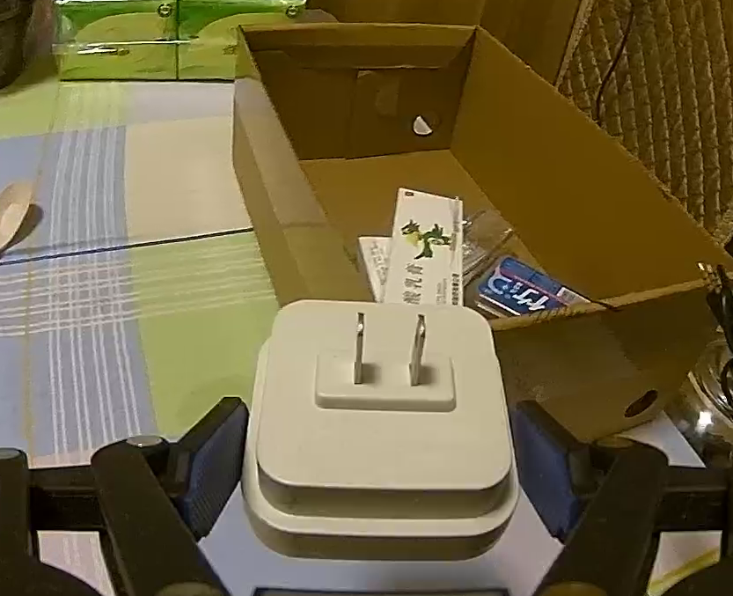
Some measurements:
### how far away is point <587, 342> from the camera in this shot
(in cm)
29.3cm

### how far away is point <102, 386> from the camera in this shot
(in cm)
36.7cm

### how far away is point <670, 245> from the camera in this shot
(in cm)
36.5cm

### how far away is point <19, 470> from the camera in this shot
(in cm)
8.6cm

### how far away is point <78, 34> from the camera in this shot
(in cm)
58.2cm

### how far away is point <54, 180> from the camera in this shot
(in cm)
50.0cm

